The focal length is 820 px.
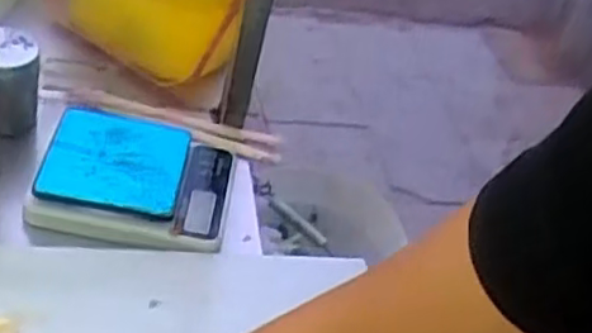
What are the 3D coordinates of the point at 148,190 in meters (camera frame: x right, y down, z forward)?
(-0.128, 0.021, 0.710)

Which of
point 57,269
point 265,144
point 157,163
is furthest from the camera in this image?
point 265,144

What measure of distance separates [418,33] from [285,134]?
2.547 feet

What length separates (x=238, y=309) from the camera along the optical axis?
67.3cm

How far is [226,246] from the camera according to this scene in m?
0.713

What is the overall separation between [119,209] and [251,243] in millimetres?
127

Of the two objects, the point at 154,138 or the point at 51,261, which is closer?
the point at 51,261

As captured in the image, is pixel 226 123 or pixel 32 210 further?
pixel 226 123

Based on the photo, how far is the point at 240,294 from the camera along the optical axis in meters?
0.678

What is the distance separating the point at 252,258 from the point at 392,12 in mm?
2240

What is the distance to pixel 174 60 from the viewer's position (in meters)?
0.950

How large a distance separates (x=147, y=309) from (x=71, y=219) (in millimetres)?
106

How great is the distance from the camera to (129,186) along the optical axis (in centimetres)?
70.8

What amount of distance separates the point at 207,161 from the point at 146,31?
0.643 ft

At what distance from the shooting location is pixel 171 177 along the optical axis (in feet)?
2.397

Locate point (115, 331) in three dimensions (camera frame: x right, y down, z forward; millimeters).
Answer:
(-143, 131, 642)

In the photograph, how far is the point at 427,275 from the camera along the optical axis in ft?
1.160

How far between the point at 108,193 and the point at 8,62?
0.152 metres

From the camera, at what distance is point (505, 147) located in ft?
7.613

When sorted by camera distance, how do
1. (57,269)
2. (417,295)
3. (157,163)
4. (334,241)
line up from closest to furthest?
1. (417,295)
2. (57,269)
3. (157,163)
4. (334,241)

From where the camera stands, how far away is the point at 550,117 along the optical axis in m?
2.322

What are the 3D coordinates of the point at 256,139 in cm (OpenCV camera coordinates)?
(-4.0, -2.7, 83.4)

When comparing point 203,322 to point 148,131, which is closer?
point 203,322
